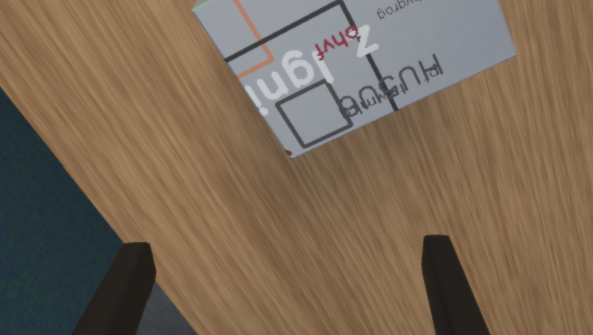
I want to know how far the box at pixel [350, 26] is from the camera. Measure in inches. 6.7 in
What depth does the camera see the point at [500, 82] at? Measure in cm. 26.3 cm
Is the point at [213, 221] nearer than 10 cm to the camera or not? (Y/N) N
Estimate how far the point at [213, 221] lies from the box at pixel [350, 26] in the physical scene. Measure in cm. 17.1 cm
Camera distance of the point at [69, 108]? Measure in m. 0.278 m
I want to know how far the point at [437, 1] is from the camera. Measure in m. 0.165 m
